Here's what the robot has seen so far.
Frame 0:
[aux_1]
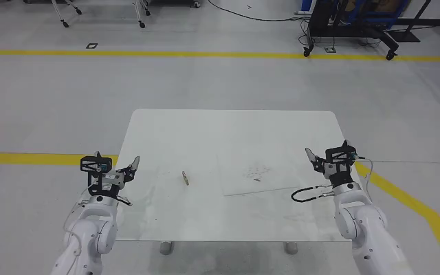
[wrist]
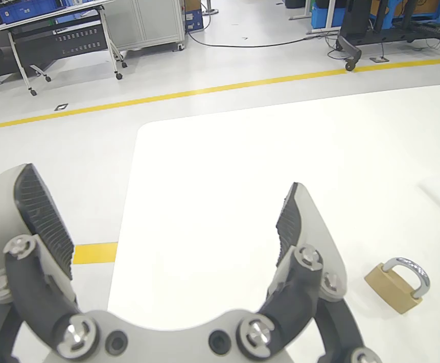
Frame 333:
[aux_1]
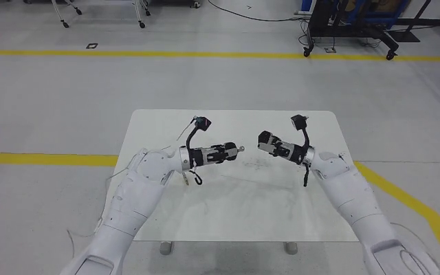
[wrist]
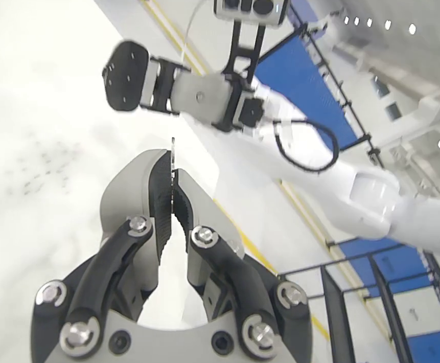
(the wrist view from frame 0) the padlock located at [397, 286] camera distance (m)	0.25
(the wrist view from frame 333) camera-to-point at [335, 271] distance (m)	3.61
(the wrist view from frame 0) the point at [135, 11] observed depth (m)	2.61
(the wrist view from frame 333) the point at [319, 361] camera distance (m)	2.31
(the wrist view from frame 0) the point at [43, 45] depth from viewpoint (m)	2.29
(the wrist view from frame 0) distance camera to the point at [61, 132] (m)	1.83
